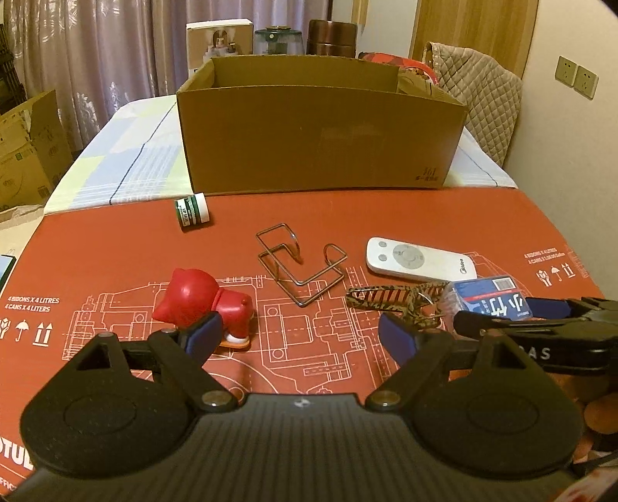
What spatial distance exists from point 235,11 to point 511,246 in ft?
4.77

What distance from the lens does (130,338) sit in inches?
7.60

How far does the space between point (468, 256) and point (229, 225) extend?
252mm

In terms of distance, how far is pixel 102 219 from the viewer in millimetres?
288

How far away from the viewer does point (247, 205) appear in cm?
32.0

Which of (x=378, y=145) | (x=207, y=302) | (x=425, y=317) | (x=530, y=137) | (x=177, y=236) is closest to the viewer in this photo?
(x=207, y=302)

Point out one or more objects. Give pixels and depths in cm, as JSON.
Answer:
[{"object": "red toy", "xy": [207, 303], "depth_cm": 18.6}]

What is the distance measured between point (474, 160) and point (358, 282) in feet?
1.30

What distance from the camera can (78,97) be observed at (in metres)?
1.07

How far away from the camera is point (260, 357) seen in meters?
0.20

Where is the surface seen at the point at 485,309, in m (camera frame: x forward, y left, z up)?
(0.196, -0.150, -0.052)

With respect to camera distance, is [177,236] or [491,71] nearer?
[177,236]

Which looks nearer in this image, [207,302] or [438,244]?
[207,302]

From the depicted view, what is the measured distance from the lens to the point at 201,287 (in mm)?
188

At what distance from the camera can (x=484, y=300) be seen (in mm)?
203

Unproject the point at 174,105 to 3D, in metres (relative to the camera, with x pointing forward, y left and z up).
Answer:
(0.548, 0.287, 0.315)

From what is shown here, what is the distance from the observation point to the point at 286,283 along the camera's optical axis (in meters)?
0.25

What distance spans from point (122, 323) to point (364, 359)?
0.20 meters
